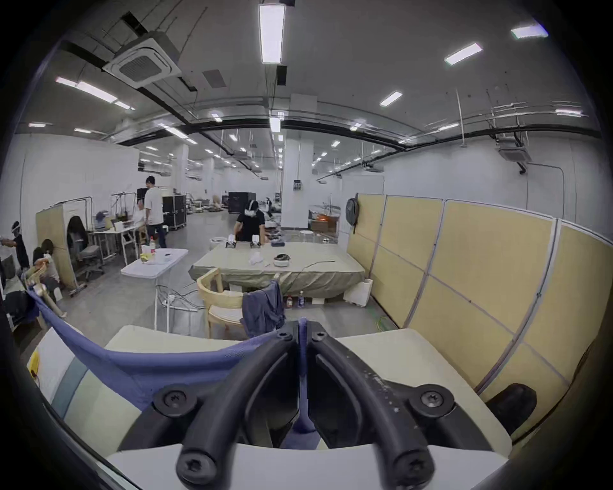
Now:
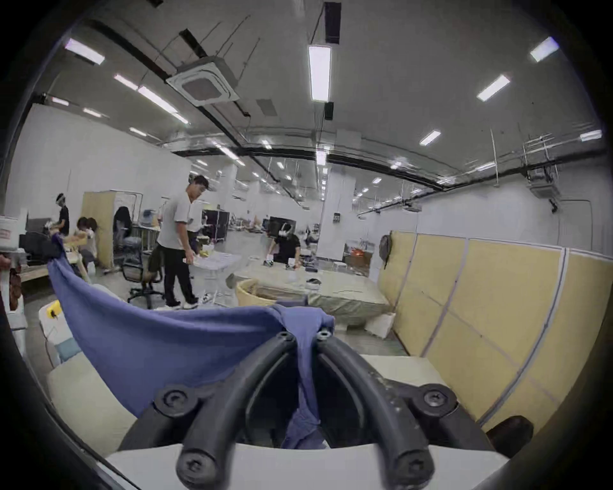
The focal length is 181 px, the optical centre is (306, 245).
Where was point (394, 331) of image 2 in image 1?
[373, 297]
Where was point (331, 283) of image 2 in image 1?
[301, 257]
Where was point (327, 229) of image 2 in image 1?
[289, 197]
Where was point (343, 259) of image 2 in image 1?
[309, 227]
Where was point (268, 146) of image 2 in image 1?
[218, 119]
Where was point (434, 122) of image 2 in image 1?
[395, 85]
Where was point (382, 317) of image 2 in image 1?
[360, 285]
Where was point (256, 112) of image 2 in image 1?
[203, 85]
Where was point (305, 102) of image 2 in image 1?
[255, 68]
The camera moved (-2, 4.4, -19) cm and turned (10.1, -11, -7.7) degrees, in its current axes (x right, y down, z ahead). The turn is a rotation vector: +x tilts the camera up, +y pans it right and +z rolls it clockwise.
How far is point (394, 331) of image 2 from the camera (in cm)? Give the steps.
In image 1: (373, 297)
Lens distortion: too large to triangulate
Depth ≈ 209.1 cm
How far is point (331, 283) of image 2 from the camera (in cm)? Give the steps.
In image 1: (301, 257)
Lens distortion: small
With the camera's turn undone = (301, 257) rotated by (-10.1, 11, 7.7) degrees = (332, 292)
Parallax in y = 292 - 283 = 9 px, too small to triangulate
Depth ≈ 244.8 cm
